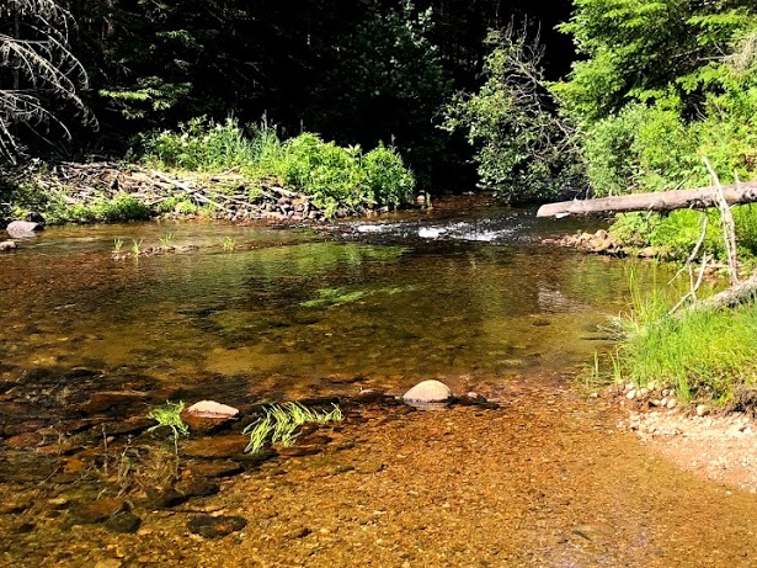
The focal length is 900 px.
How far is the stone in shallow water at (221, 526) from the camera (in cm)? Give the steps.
Endpoints: (187, 525), (246, 526)
Actual span: about 28.5 cm
Span in the image = sqrt((246 - 187)^2 + (526 - 525)^2) = 59 px
Distance = focal length * actual span / span in the image = 900 * 28.5 / 59 = 434.7 cm
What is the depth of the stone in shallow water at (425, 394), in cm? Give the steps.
Endpoints: (401, 400), (454, 394)
Actual span: about 36.5 cm
Span in the image = sqrt((454 - 401)^2 + (400 - 394)^2) = 53 px
Distance = focal length * actual span / span in the image = 900 * 36.5 / 53 = 619.8 cm
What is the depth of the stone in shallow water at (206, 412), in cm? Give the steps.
Endpoints: (183, 420), (237, 408)
Actual span: about 36.5 cm
Span in the image = sqrt((237 - 183)^2 + (420 - 408)^2) = 55 px
Distance = focal length * actual span / span in the image = 900 * 36.5 / 55 = 597.3 cm
